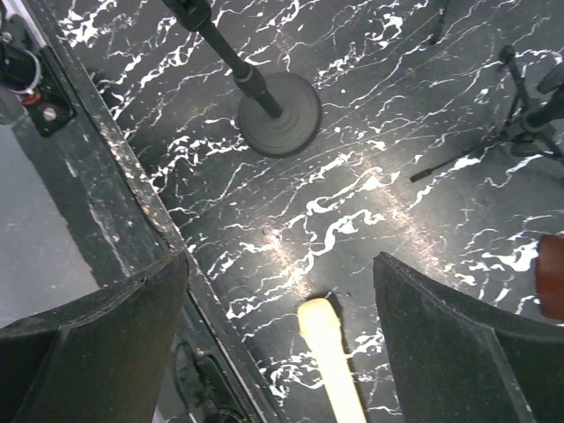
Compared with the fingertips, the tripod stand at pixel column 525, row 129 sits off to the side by 9 inches right.
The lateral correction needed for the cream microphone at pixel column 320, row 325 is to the right.
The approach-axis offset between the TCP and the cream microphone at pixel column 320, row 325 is 3 inches.
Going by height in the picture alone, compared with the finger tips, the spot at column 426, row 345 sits lower.
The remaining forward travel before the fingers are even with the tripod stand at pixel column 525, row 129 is 7 inches.
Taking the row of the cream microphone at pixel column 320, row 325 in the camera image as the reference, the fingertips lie above it.
